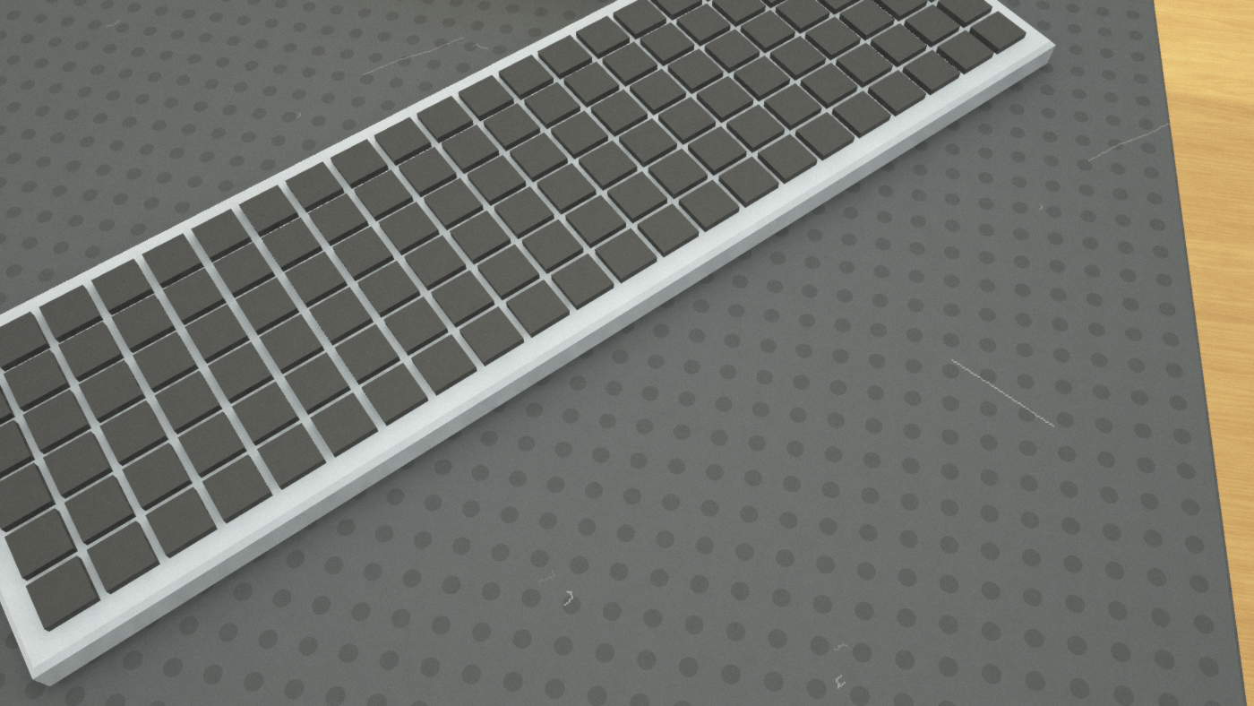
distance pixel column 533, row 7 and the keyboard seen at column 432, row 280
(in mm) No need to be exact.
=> 161
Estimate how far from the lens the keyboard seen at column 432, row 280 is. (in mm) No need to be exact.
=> 355
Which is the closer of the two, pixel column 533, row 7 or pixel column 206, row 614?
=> pixel column 206, row 614
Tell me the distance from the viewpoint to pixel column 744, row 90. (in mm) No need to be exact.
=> 402
